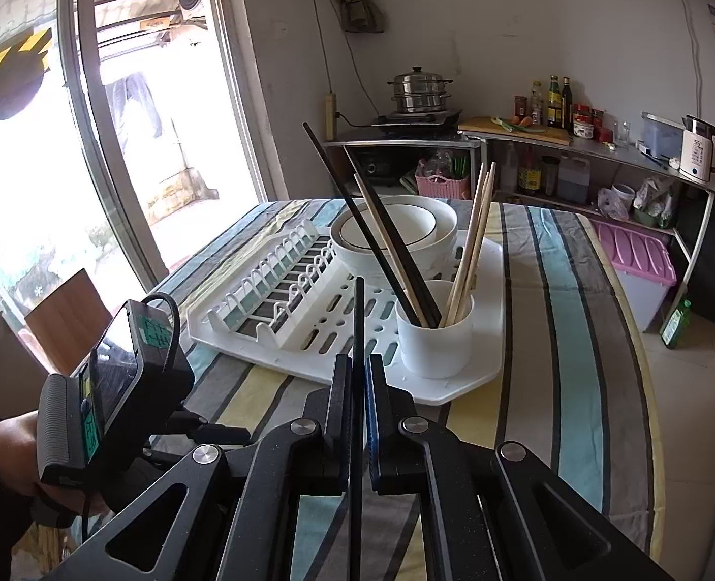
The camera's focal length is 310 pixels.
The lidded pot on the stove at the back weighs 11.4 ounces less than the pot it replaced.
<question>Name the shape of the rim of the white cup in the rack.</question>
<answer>Round</answer>
<question>What is the depth separation between the white drying rack @ [459, 387] and the surface at [192, 301], the farther of the two?</question>
<answer>Just about 0.199 meters.</answer>
<question>What distance is the surface at [125, 396] from the camera at?</question>
<answer>I'd estimate 0.108 meters.</answer>
<question>Please tell me the depth of the white holder cup @ [436, 341] as seen from the camera.</question>
<answer>The camera is 0.237 meters from the white holder cup @ [436, 341].</answer>
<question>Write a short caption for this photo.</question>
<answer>Gripper facing a dish rack on a table</answer>
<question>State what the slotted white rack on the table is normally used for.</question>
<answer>Drying washed dishes</answer>
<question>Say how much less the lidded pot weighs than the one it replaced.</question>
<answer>11.4 ounces</answer>
<question>Need the camera-distance difference: the white bowl @ [414, 228] minus the black chopstick @ [360, 321].</question>
<answer>0.245 meters more distance.</answer>
